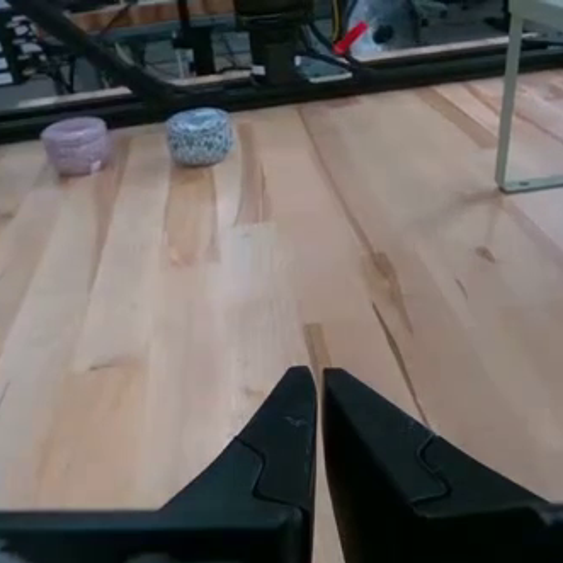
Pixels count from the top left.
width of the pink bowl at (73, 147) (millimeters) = 59
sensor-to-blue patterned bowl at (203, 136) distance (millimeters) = 504
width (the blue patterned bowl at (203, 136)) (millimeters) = 60
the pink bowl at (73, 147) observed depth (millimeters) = 518
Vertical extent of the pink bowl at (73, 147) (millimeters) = 41
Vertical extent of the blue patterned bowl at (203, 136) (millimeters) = 40
